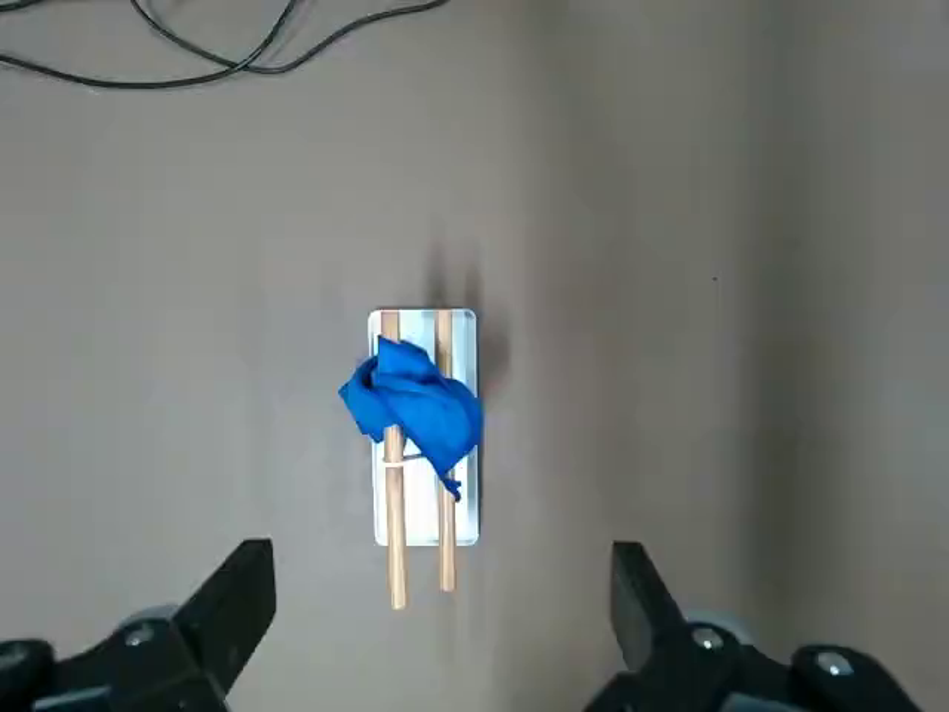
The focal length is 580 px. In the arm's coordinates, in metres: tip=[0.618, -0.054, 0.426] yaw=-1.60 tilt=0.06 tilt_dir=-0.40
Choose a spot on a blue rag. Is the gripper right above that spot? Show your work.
Blue rag: pixel (396, 389)
Going straight down, the gripper lands at: (464, 400)
Gap right in the image ≈ -0.050 m
Gap up in the image ≈ 0.013 m
Image right, in the arm's axes = (cos(yaw), sin(yaw)) = (cos(-1.60), sin(-1.60)) = (-0.029, -1.000)
Image up, in the arm's axes = (-sin(yaw), cos(yaw)) = (1.000, -0.029)
Move = gap right × image right + gap up × image up = -0.050 × (-0.029, -1.000) + 0.013 × (1.000, -0.029) = (0.014, 0.050) m
Goal = tip + move = (0.618, -0.054) + (0.014, 0.050) = (0.632, -0.004) m
Length of the move = √(0.014² + 0.050²) = 0.052 m
Lined up (within 0.02 m)? 0.052 ≥ 0.02, so no
